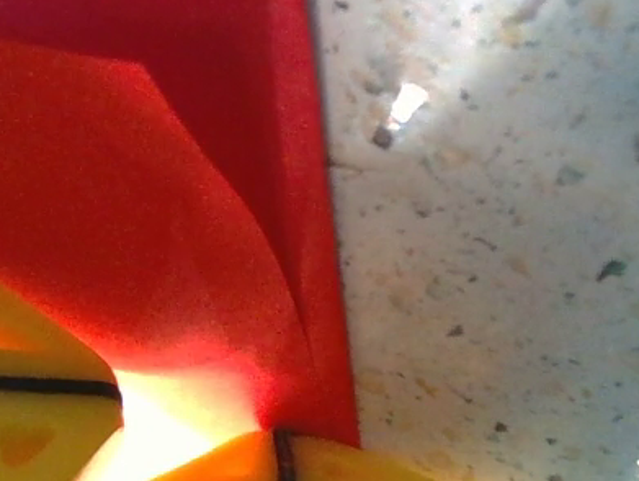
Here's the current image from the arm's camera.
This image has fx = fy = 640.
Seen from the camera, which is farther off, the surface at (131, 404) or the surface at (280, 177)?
surface at (131, 404)
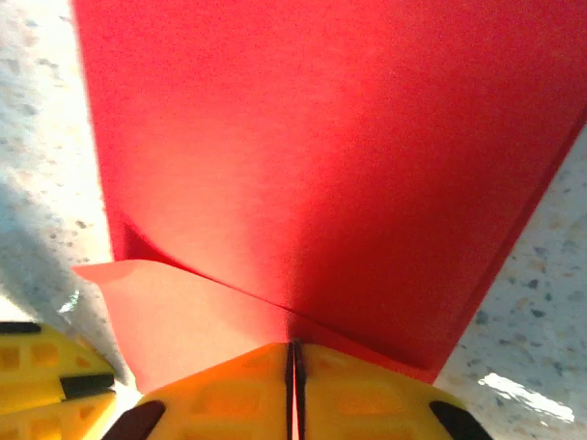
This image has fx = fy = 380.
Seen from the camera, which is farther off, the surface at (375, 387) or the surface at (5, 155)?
surface at (5, 155)
